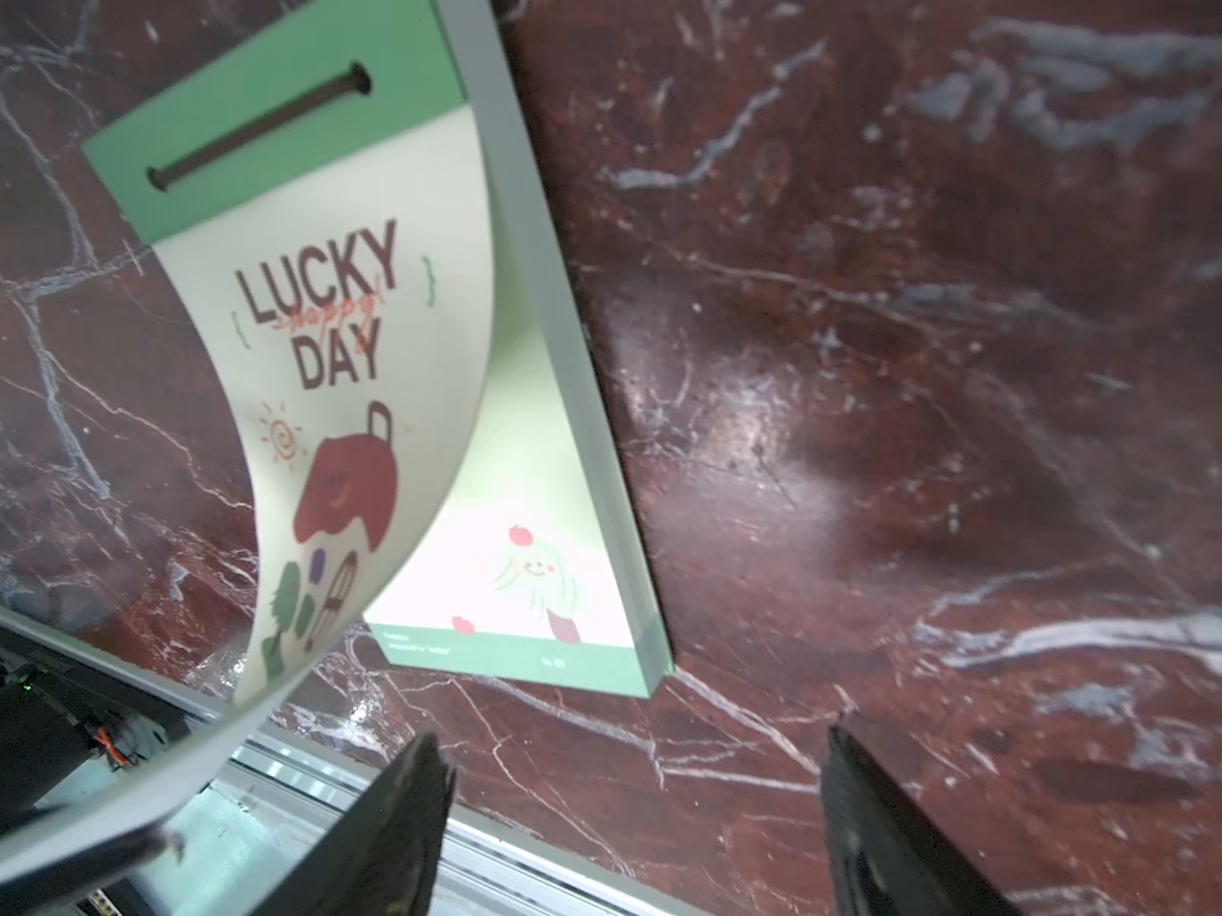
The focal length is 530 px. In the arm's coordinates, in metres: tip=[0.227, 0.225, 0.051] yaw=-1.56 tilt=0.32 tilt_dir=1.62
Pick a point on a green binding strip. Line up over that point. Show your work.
Green binding strip: pixel (384, 33)
Going straight down, the gripper lands at: (688, 588)
Offset right in the picture ≈ -0.048 m
Offset up in the picture ≈ 0.106 m
Picture right, in the arm's axes = (cos(yaw), sin(yaw)) = (cos(-1.56), sin(-1.56)) = (0.011, -1.000)
Picture up, in the arm's axes = (-sin(yaw), cos(yaw)) = (1.000, 0.011)
Move = offset right · picture right + offset up · picture up = -0.048 · (0.011, -1.000) + 0.106 · (1.000, 0.011) = (0.105, 0.049) m
Goal = tip + move = (0.227, 0.225) + (0.105, 0.049) = (0.332, 0.274) m
Length of the move = √(0.105² + 0.049²) = 0.116 m
Lined up before moving (within 0.02 m)? 0.116 ≥ 0.02, so no
